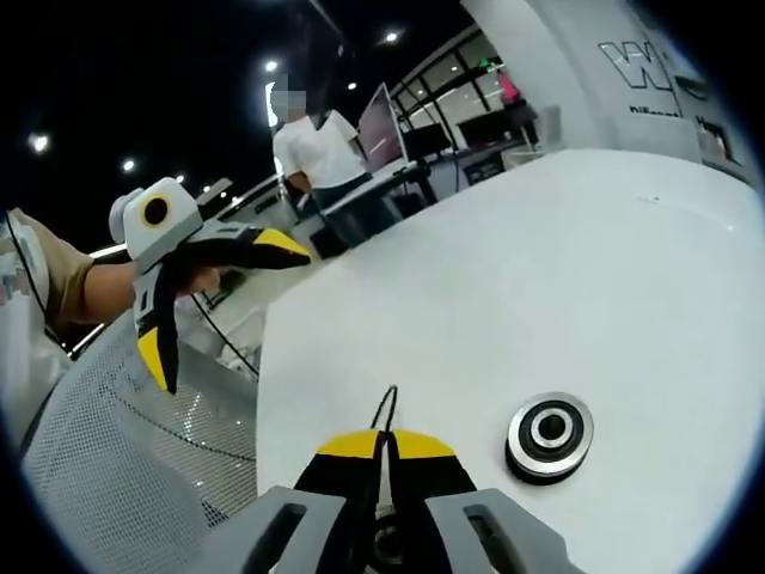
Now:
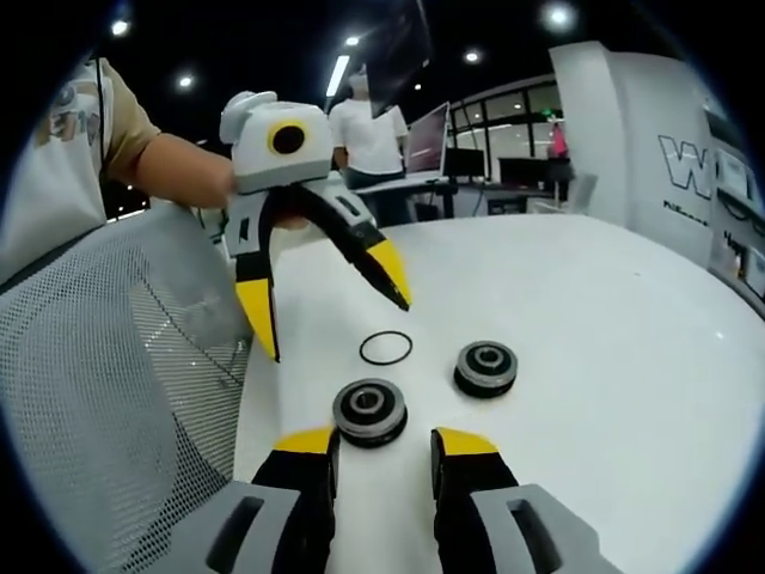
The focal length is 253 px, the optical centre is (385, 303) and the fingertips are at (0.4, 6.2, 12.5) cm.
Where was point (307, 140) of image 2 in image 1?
[169, 204]
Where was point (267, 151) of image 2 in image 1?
[146, 229]
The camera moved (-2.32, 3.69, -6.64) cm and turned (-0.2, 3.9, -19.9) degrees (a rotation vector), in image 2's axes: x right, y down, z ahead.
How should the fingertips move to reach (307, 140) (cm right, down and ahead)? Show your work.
Same point in image 1: (169, 204)
Lens distortion: too large to triangulate
Depth: about 14.7 cm
Right of the camera: about -5.5 cm
Down from the camera: about -11.6 cm
Offset = (right, down, depth) - fingertips = (-5.5, -11.6, 14.7) - (0.4, 6.2, 12.5) = (-5.9, -17.8, 2.2) cm
Between the fingers? no
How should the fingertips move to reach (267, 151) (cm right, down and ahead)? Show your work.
Same point in image 1: (146, 229)
Lens distortion: too large to triangulate
Depth: about 13.7 cm
Right of the camera: about -8.1 cm
Down from the camera: about -10.5 cm
Offset = (right, down, depth) - fingertips = (-8.1, -10.5, 13.7) - (0.4, 6.2, 12.5) = (-8.5, -16.7, 1.2) cm
Between the fingers? no
